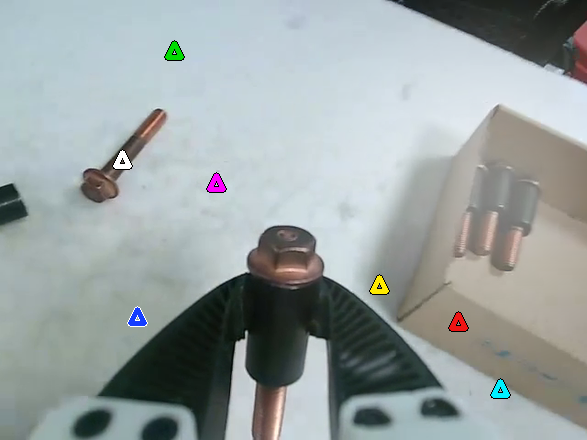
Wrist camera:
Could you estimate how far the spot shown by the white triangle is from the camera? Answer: 23.8 cm
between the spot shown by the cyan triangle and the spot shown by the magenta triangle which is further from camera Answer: The spot shown by the magenta triangle
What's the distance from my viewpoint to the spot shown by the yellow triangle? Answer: 23.6 cm
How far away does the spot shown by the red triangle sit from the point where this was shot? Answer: 19.7 cm
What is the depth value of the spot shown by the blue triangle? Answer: 20.2 cm
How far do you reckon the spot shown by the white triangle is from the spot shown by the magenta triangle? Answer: 5.4 cm
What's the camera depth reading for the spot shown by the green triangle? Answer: 31.2 cm
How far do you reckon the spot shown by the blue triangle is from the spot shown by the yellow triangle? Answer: 13.0 cm
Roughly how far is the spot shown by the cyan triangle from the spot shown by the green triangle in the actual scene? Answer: 30.8 cm
